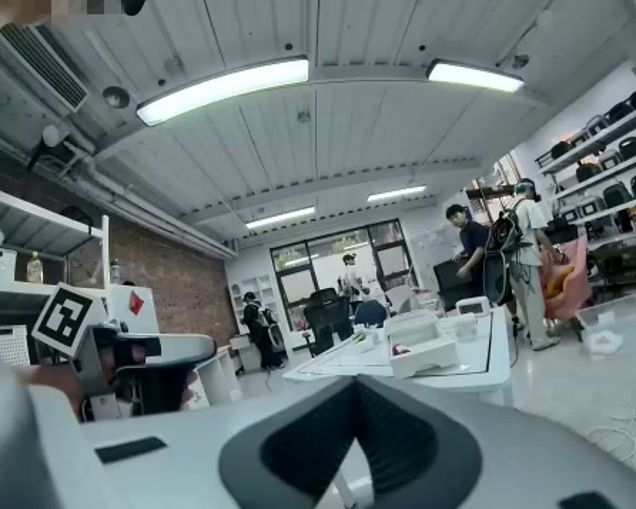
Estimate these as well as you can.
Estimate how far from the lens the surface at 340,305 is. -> 2.2 metres
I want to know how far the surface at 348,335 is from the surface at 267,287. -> 2.8 metres
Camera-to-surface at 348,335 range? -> 2.2 metres
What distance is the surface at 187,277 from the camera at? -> 3.5 metres
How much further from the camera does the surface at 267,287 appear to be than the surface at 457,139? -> 1.8 metres
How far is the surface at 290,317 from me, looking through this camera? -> 4.5 metres
